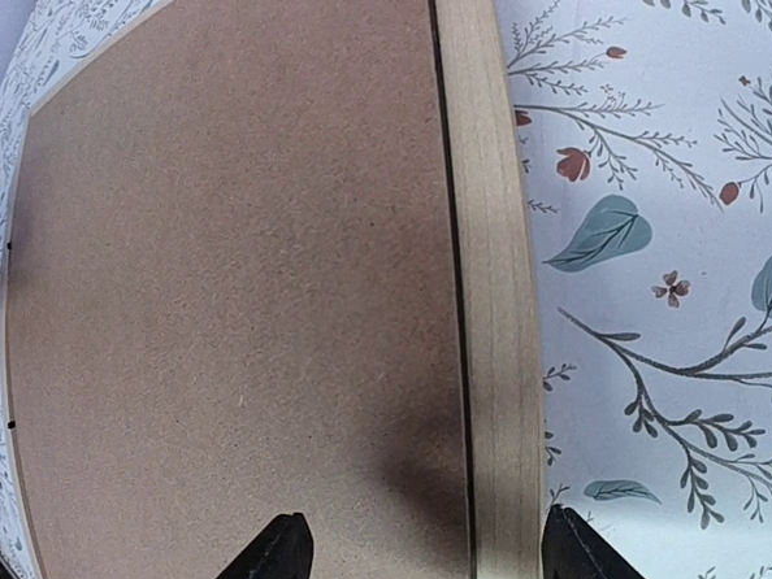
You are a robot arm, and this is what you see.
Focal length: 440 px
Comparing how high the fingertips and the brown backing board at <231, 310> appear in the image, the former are lower.
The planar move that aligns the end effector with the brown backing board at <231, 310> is 0.064 meters to the left and 0.027 meters up.
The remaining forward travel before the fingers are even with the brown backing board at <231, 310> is 0.065 meters.
